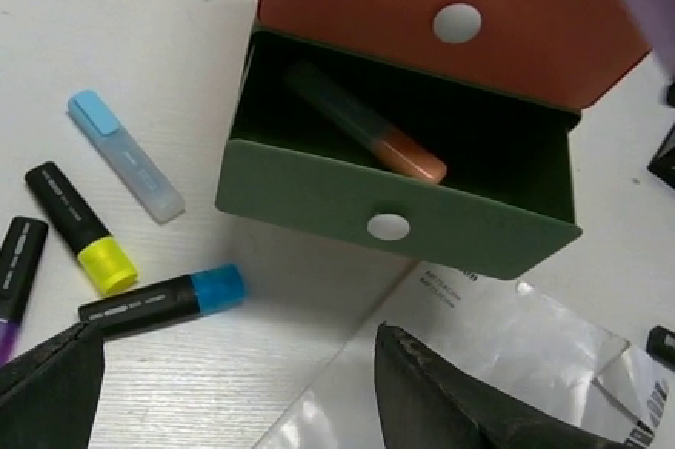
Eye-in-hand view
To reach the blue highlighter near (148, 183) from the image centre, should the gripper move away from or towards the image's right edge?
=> away from
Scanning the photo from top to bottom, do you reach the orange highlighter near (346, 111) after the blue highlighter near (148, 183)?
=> no
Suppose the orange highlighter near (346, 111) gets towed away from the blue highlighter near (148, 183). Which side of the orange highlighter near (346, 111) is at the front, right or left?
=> right
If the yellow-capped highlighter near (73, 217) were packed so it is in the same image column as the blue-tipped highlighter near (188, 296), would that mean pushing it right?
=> yes
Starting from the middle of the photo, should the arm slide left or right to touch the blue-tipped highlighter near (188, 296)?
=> left
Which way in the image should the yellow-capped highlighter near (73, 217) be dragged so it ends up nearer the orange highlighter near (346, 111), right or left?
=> right
